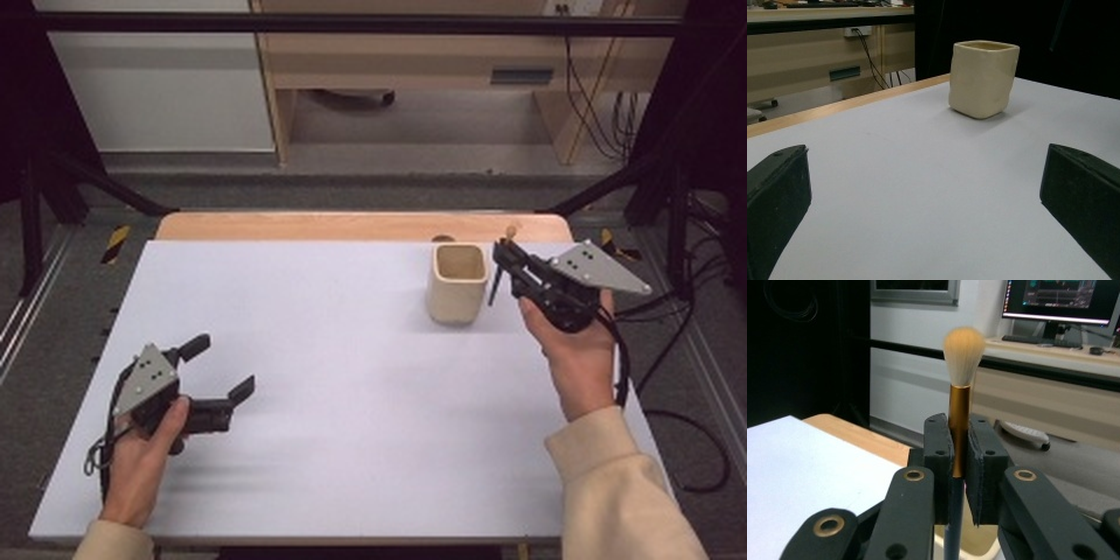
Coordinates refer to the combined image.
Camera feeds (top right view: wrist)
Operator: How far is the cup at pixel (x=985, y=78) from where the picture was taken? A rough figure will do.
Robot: 37 cm
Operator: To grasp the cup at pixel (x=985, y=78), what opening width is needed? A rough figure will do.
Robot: 10 cm
